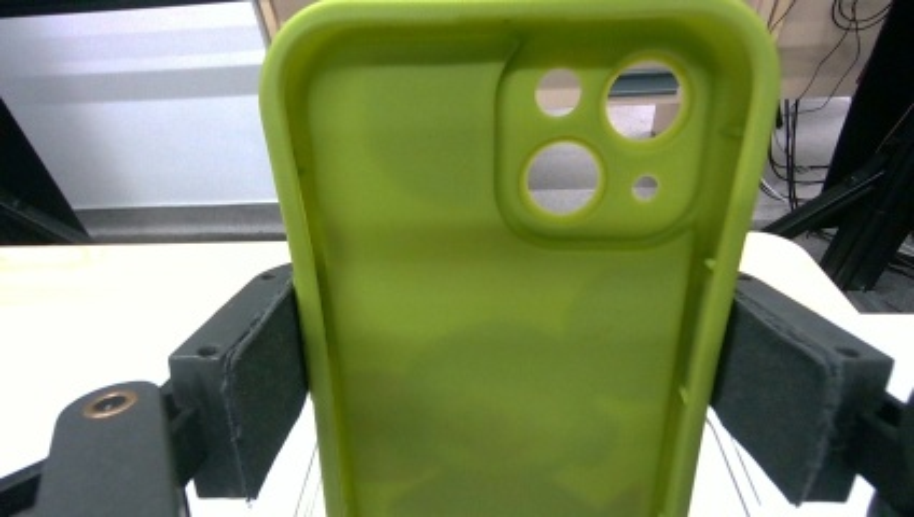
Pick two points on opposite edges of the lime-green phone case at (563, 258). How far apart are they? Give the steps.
Real size ~ 7.1 cm
Endpoints: (292, 258), (738, 258)
Size in pixels = 738 - 292 = 446 px
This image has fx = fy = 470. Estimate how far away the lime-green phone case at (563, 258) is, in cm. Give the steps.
Distance = focal length * real size / size in pixels = 470 * 7.1 / 446 = 7.5 cm
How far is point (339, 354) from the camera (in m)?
0.086
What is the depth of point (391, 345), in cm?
8.6
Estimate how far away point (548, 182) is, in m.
1.591
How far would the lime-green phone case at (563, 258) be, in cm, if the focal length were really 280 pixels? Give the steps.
Distance = focal length * real size / size in pixels = 280 * 7.1 / 446 = 4.5 cm
